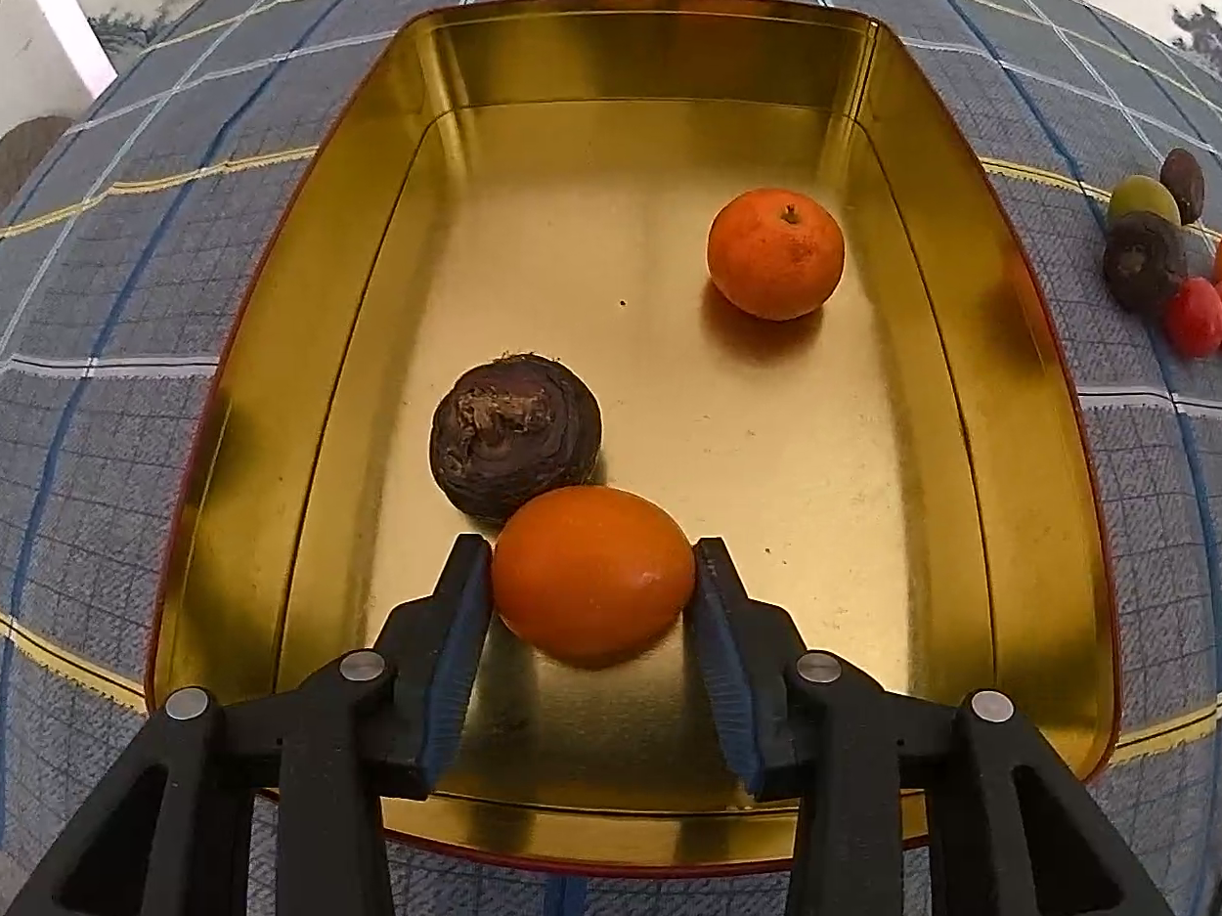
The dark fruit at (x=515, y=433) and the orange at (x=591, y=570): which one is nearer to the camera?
The orange

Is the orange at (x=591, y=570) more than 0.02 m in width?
Yep

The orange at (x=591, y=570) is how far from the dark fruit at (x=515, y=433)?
0.035 m

